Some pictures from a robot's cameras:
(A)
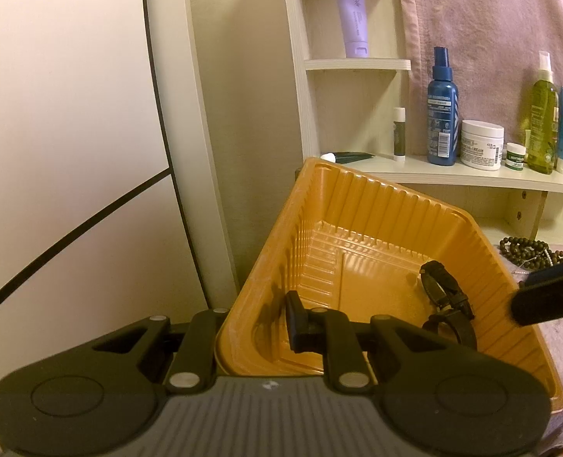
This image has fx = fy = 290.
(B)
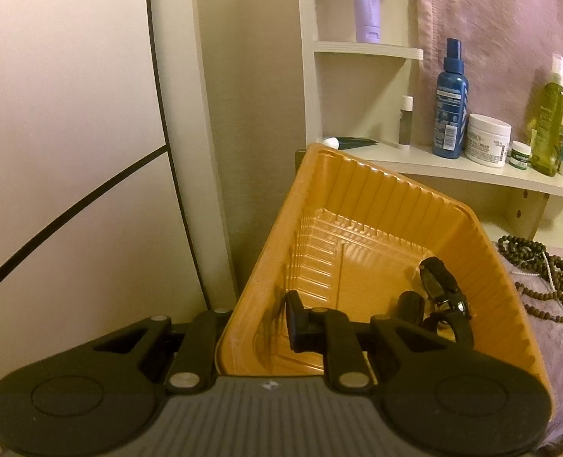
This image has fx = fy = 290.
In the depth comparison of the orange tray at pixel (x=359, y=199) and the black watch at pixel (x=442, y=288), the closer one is the black watch.
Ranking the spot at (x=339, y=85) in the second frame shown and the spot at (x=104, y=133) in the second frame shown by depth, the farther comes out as the spot at (x=339, y=85) in the second frame shown.
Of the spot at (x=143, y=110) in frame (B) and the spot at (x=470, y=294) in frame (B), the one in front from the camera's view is the spot at (x=470, y=294) in frame (B).
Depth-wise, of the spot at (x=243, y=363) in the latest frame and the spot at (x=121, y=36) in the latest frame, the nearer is the spot at (x=243, y=363) in the latest frame.
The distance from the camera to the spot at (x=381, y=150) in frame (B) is 0.337 meters.
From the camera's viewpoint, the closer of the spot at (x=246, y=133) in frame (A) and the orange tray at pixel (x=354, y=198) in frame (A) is the orange tray at pixel (x=354, y=198) in frame (A).
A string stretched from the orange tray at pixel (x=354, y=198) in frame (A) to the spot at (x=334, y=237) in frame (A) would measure 0.051 meters.
